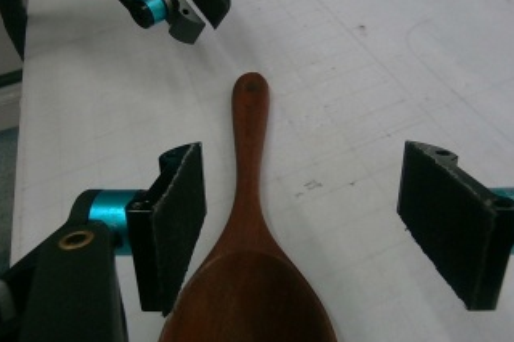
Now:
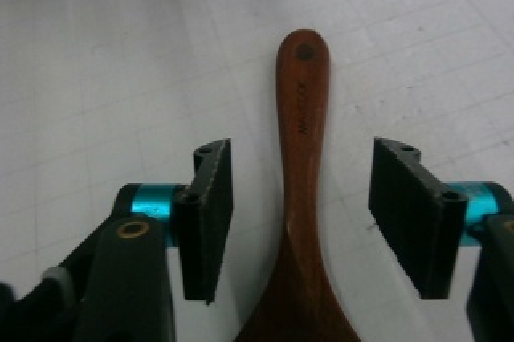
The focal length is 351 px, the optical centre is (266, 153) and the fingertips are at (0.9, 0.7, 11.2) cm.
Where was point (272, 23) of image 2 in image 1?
[231, 70]
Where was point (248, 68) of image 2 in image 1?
[213, 101]
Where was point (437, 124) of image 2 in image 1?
[344, 127]
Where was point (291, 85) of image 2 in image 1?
[241, 107]
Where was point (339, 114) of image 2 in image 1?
[277, 126]
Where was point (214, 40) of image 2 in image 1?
[190, 85]
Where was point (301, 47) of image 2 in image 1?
[249, 83]
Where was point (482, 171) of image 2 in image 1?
[372, 153]
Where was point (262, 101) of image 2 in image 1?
[223, 121]
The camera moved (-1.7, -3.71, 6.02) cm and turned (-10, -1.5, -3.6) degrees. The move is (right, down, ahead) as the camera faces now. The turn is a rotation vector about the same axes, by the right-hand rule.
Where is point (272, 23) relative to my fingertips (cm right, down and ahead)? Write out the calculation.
Match in image 1: (231, 70)
Lens distortion: small
Corrected for the turn = (231, 70) rotated by (10, 1.5, 3.6) degrees = (246, 0)
Shift in x = 246 − 272 = -26 px
Pixels from centre = 246 − 266 = -20 px
Depth = (focal length × move right − pixels from centre × move ahead) ÷ shift = (351 × (-1.7) − (-20) × 6.02) ÷ (-26) = (-596.7 − (-120.4)) ÷ (-26) = -476.3 ÷ (-26) = 18.3 cm
Right of the camera = (x − centre x) × depth ÷ focal length = (272 − 266) × 18.3 ÷ 351 = 0.3 cm
Down from the camera = (y − centre y) × depth ÷ focal length = (23 − 153) × 18.3 ÷ 351 = -6.8 cm
Offset = (right, down, depth) − fingertips = (0.3, -6.8, 18.3) − (0.9, 0.7, 11.2) = (-0.6, -7.5, 7.1) cm
Between the fingers? no
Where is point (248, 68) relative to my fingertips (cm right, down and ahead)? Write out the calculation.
Match in image 1: (213, 101)
Lens distortion: small
Corrected for the turn = (213, 101) rotated by (10, 1.5, 3.6) degrees = (226, 33)
Shift in y = 33 − 68 = -35 px
Pixels from centre = 33 − 153 = -120 px
Depth = (focal length × move down − pixels from centre × move ahead) ÷ shift = (351 × (-3.71) − (-120) × 6.02) ÷ (-35) = (-1302.21 − (-722.4)) ÷ (-35) = -579.81 ÷ (-35) = 16.6 cm
Right of the camera = (x − centre x) × depth ÷ focal length = (248 − 266) × 16.6 ÷ 351 = -0.9 cm
Down from the camera = (y − centre y) × depth ÷ focal length = (68 − 153) × 16.6 ÷ 351 = -4.0 cm
Offset = (right, down, depth) − fingertips = (-0.9, -4.0, 16.6) − (0.9, 0.7, 11.2) = (-1.8, -4.7, 5.4) cm
Between the fingers? no
